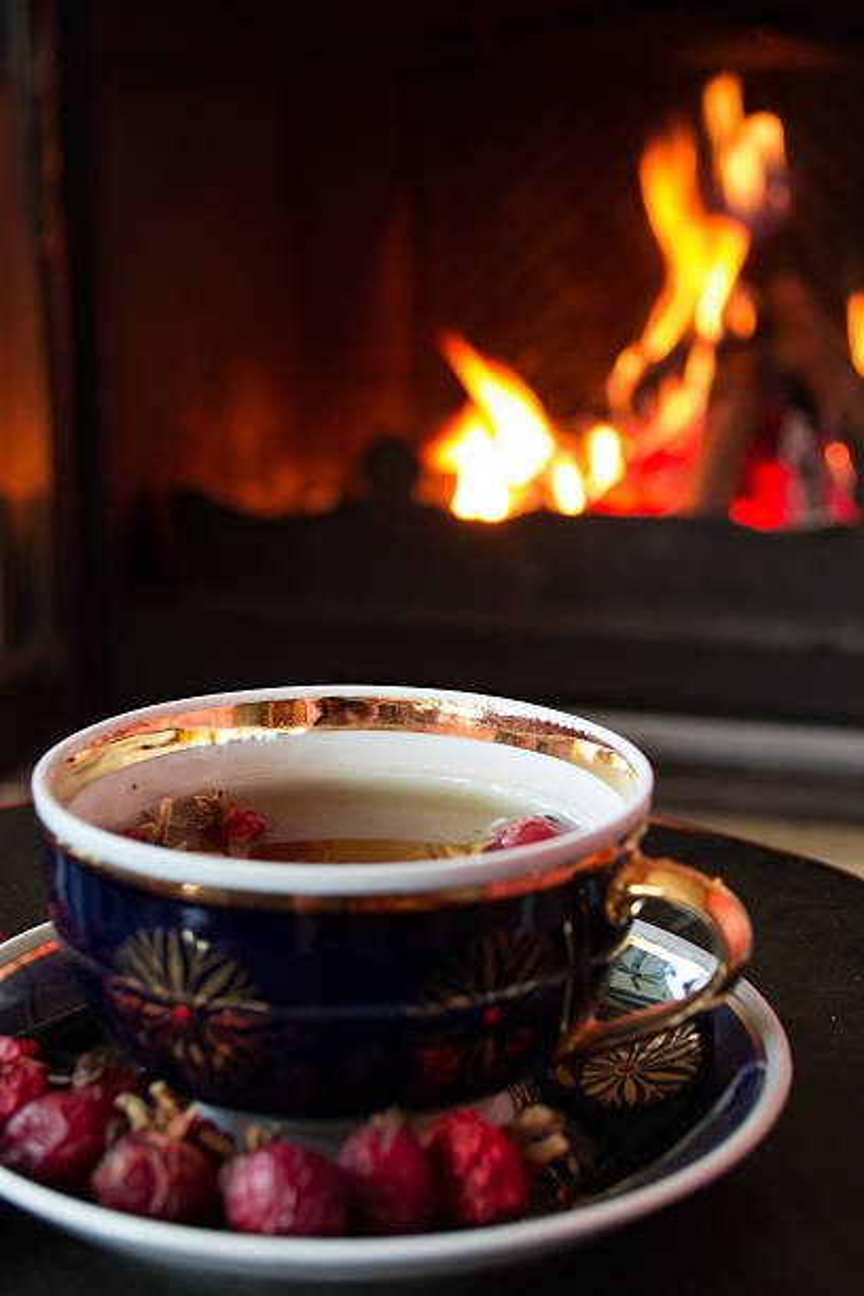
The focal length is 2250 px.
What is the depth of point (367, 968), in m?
0.348
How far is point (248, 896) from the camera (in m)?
0.344
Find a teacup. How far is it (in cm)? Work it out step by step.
Pixel: (358, 928)
Edge pixels: (47, 884), (746, 915)
Apparent size = sqrt((746 - 47)**2 + (915 - 884)**2) = 700 px
Real size ~ 11.2 cm
Depth = focal length * real size / apparent size = 2250 * 11.2 / 700 = 36.0 cm
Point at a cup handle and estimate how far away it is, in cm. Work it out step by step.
Pixel: (704, 909)
Edge pixels: (558, 1062), (708, 877)
Apparent size = sqrt((708 - 558)**2 + (1062 - 877)**2) = 238 px
Real size ~ 3.9 cm
Depth = focal length * real size / apparent size = 2250 * 3.9 / 238 = 36.9 cm
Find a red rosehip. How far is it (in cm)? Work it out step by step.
Pixel: (157, 1178)
Edge pixels: (98, 1165), (217, 1191)
Apparent size = sqrt((217 - 98)**2 + (1191 - 1165)**2) = 122 px
Real size ~ 1.9 cm
Depth = focal length * real size / apparent size = 2250 * 1.9 / 122 = 35.0 cm
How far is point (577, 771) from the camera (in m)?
0.409
